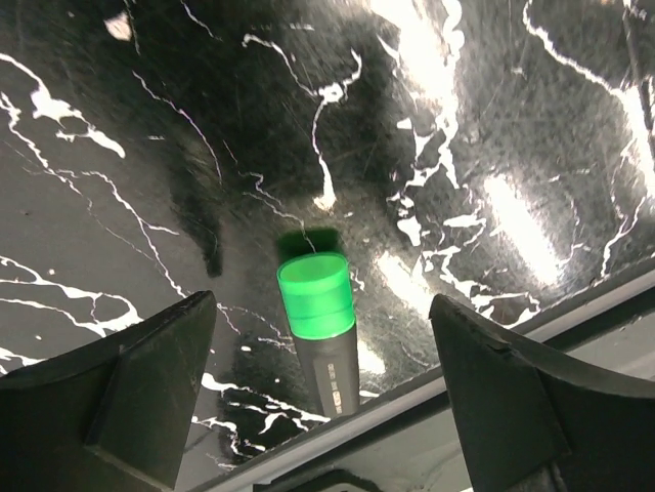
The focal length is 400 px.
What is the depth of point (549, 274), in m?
0.178
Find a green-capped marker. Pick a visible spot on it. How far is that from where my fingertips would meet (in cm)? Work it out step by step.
Where the fingertips would meet: at (323, 301), depth: about 14.9 cm
Green-capped marker: at (314, 281), depth: about 14.1 cm
Forward = object depth - fingertip depth = 14.1 - 14.9 = -0.8 cm
Right of the fingertips: about -0.3 cm
Down from the fingertips: about -0.8 cm
Total distance = sqrt(forward^2 + right^2 + down^2) = sqrt((-0.8)^2 + (-0.3)^2 + (-0.8)^2) = 1.2 cm
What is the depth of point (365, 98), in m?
0.120
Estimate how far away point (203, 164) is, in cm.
12.7
